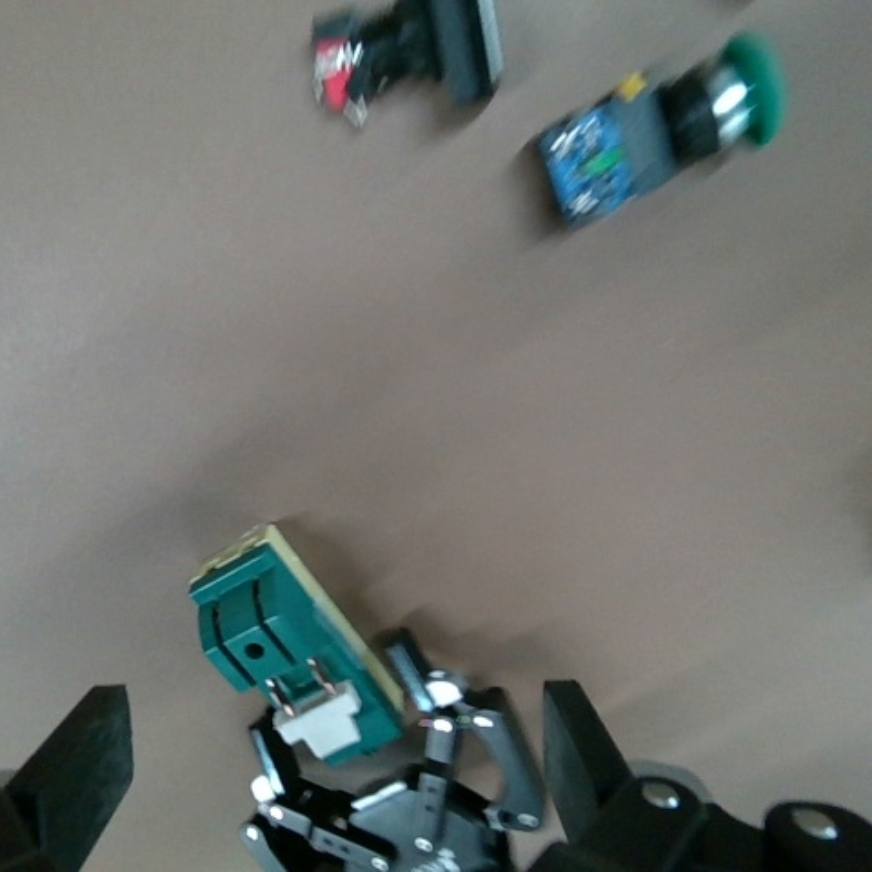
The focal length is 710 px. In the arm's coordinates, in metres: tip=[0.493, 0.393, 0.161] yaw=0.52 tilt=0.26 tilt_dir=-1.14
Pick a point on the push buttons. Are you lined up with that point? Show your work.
Push buttons: at (654, 131)
Spot straight below the gripper: (364, 440)
Gap right in the picture ≈ 0.102 m
Gap up in the picture ≈ 0.125 m
Picture right, in the arm's axes = (cos(yaw), sin(yaw)) = (cos(0.52), sin(0.52)) = (0.868, 0.497)
Picture up, in the arm's axes = (-sin(yaw), cos(yaw)) = (-0.497, 0.868)
Move = gap right × picture right + gap up × picture up = 0.102 × (0.868, 0.497) + 0.125 × (-0.497, 0.868) = (0.026, 0.159) m
New position = tip + move = (0.493, 0.393) + (0.026, 0.159) = (0.519, 0.552) m
Distance to move = √(0.026² + 0.159²) = 0.161 m
Lined up (within 0.02 m)? 0.161 ≥ 0.02, so no
